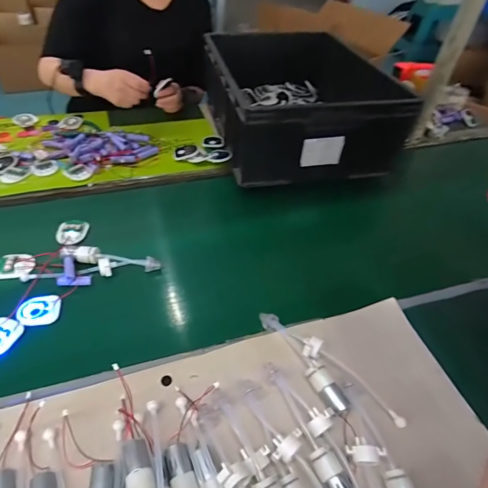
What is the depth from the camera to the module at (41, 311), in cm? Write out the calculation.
Edges: (15, 314), (61, 308)
Real size across the view ≈ 6.6 cm
Size in pixels = √((61 − 15)² + (314 − 308)²) = 46 px
Focal length ≈ 370 px
Distance = focal length × real size ÷ size in pixels = 370 × 6.6 ÷ 46 = 53.1 cm
